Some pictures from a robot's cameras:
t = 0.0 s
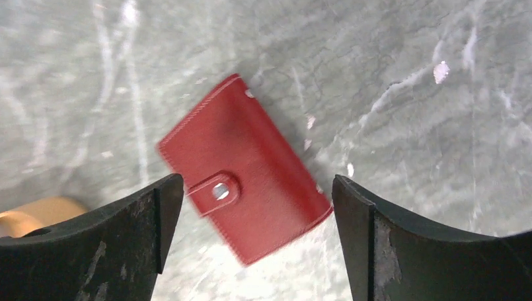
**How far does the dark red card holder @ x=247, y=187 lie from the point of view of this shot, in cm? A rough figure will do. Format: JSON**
{"result_cm": 18}

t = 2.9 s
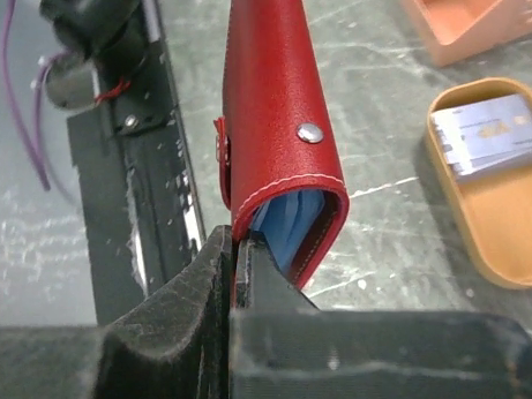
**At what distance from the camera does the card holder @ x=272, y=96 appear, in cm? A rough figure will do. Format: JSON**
{"result_cm": 14}

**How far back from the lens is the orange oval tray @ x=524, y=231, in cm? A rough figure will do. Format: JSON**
{"result_cm": 46}

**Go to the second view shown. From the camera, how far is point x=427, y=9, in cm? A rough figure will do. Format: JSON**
{"result_cm": 54}

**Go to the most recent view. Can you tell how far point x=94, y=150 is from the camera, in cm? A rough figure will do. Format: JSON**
{"result_cm": 55}

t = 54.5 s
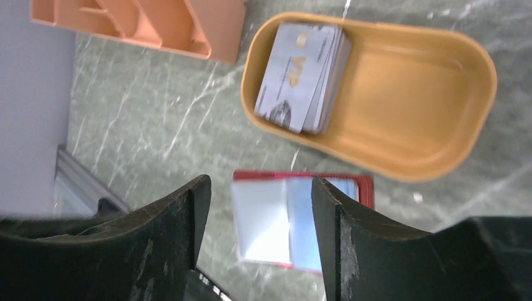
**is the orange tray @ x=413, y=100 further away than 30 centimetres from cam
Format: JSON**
{"result": false}

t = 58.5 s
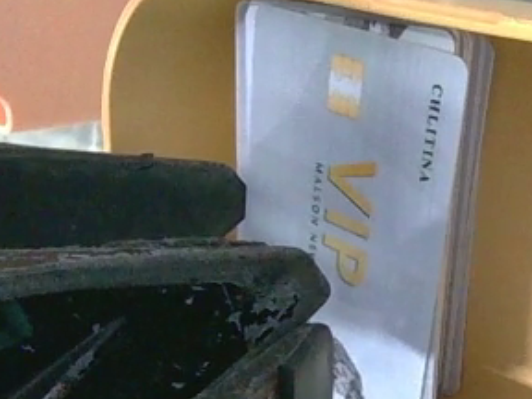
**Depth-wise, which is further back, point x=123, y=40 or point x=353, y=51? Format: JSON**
{"result": "point x=123, y=40"}

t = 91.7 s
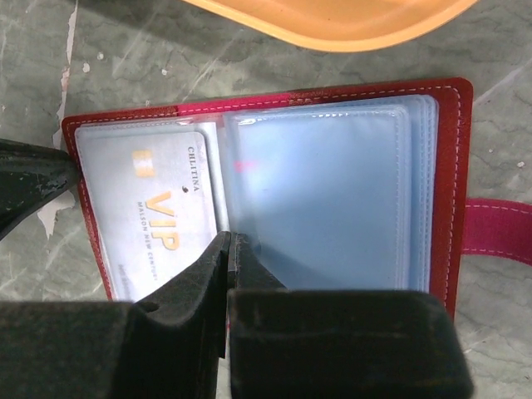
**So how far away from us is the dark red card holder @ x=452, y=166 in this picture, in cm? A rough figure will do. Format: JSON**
{"result_cm": 12}

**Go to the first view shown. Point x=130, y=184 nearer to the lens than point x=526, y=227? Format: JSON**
{"result": false}

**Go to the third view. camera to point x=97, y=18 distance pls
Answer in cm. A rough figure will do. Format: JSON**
{"result_cm": 39}

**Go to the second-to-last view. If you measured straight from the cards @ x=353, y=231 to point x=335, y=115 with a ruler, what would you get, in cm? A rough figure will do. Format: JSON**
{"result_cm": 2}

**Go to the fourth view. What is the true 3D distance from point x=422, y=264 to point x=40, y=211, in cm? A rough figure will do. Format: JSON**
{"result_cm": 8}

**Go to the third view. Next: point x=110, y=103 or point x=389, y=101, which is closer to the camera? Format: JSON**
{"result": "point x=389, y=101"}

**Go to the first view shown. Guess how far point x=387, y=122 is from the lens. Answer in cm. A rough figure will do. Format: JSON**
{"result_cm": 17}

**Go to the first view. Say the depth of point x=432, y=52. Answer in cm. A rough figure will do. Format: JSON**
{"result_cm": 16}

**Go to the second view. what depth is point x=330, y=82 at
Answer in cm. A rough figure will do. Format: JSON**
{"result_cm": 54}

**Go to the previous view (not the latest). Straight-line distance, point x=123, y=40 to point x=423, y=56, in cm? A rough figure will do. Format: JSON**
{"result_cm": 8}

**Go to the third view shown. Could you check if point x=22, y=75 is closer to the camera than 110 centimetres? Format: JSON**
{"result": true}

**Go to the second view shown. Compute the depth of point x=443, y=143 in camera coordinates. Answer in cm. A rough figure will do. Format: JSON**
{"result_cm": 46}

